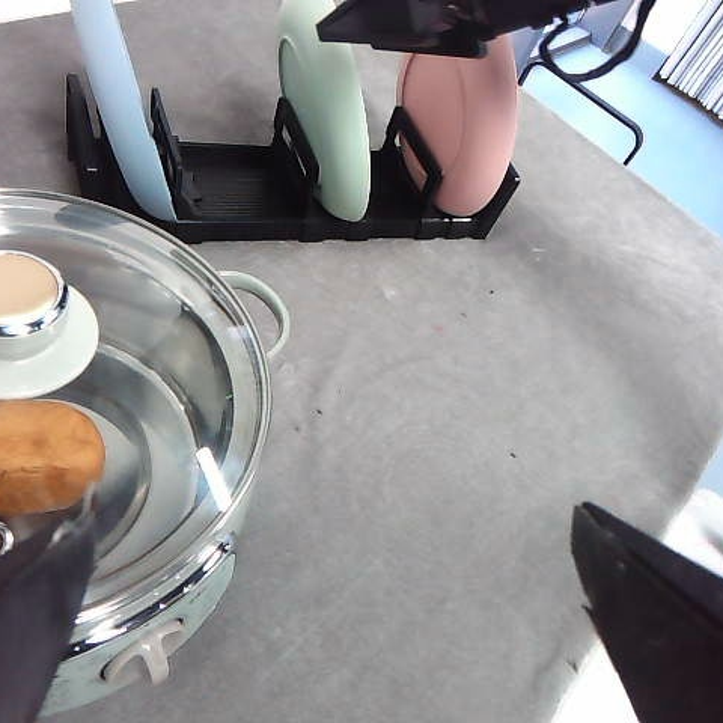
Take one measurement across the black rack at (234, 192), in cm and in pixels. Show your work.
Physical span ≈ 11.5 cm
Edge pixels: (281, 239), (294, 111)
Span in the image = √((294 - 281)² + (239 - 111)²) = 129 px
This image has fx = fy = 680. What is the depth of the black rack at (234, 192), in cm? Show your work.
Depth = focal length · physical span / span in the image = 680 · 11.5 / 129 = 60.6 cm
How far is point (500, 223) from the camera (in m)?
0.768
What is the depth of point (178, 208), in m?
0.587
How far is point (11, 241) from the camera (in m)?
0.384
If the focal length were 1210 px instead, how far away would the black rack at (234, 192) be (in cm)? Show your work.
Depth = focal length · physical span / span in the image = 1210 · 11.5 / 129 = 107.9 cm
